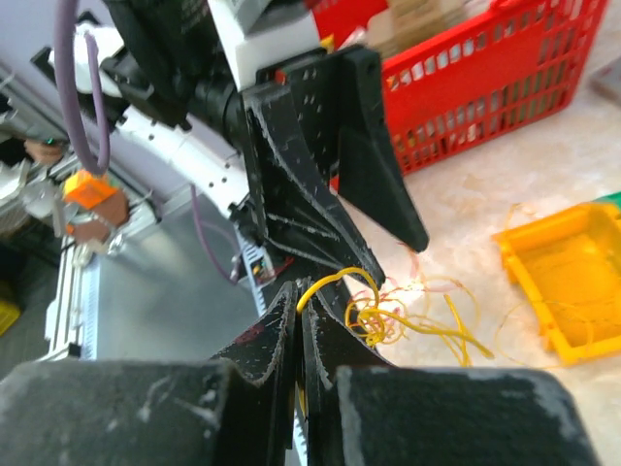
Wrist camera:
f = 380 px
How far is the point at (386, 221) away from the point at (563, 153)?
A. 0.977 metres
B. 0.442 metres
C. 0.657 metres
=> B
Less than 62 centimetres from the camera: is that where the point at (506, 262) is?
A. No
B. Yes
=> B
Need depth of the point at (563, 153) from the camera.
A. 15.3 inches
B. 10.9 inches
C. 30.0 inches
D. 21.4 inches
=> D
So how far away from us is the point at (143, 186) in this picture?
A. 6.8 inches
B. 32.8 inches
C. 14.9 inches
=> B
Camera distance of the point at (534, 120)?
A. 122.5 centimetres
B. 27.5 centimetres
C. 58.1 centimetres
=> C
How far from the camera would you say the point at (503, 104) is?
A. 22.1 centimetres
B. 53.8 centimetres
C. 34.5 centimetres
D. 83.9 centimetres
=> B
